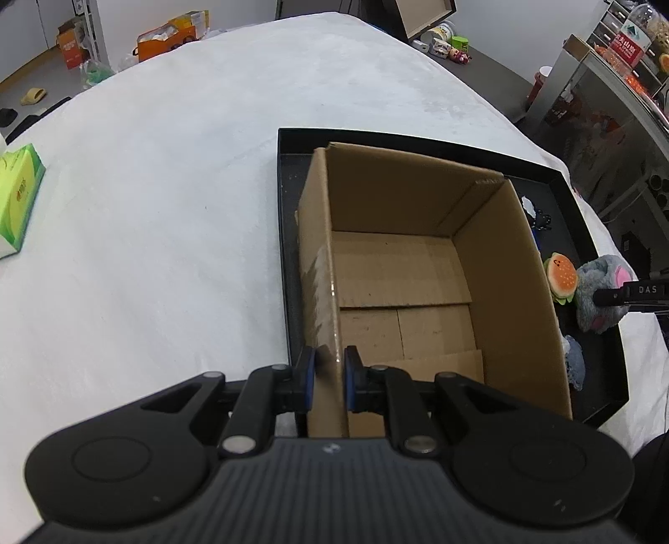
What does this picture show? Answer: A black two-fingered gripper is at the wall of an open, empty cardboard box, which sits in a black tray with a few small items on a white-covered table.
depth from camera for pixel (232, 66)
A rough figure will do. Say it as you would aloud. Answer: Thirty-nine centimetres
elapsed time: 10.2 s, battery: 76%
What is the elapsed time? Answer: The elapsed time is 10.2 s.
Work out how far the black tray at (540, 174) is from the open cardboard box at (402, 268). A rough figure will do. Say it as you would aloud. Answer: Thirty-one centimetres
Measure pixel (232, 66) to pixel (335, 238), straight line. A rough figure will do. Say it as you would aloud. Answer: Thirty-six centimetres
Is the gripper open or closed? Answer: The gripper is slightly open, with its fingers on either side of the box's wall.
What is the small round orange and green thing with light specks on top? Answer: It is a toy hamburger.
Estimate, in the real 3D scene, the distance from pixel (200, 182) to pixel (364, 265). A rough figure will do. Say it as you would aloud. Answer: Nineteen centimetres
